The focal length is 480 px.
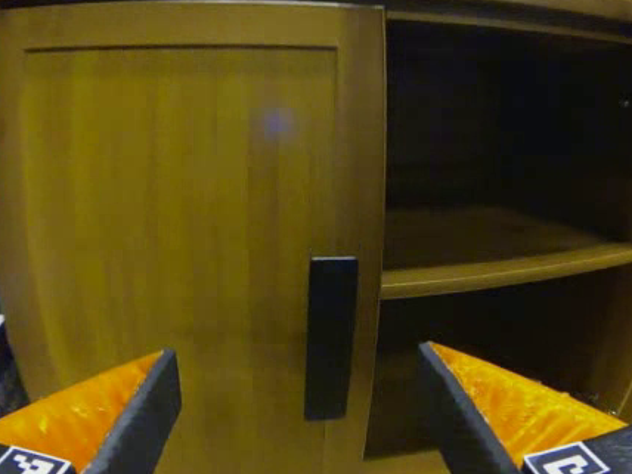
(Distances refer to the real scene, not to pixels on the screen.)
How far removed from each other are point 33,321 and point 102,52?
225 millimetres

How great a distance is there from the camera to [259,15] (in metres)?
0.26

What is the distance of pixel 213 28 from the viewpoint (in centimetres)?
26.2

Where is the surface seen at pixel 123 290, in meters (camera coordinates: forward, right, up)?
(0.306, -0.131, -0.046)

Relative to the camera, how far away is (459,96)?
64.9 centimetres

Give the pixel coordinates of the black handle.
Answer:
(331, 335)

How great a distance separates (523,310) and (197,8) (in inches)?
22.85

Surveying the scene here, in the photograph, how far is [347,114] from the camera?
11.53 inches

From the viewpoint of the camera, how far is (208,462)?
37.6cm

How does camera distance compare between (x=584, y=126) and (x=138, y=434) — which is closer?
(x=138, y=434)

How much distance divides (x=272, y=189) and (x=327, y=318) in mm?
101

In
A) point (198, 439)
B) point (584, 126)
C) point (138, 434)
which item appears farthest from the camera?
point (584, 126)

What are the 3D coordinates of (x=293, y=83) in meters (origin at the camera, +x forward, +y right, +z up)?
(0.282, -0.014, 0.109)

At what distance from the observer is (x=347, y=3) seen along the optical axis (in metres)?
0.27

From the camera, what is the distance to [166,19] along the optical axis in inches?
10.05

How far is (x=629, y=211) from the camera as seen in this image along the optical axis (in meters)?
0.39

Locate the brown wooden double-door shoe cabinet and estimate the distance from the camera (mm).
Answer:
(327, 56), 280 mm

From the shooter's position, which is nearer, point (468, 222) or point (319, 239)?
point (319, 239)

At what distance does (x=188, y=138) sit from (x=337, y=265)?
130 millimetres
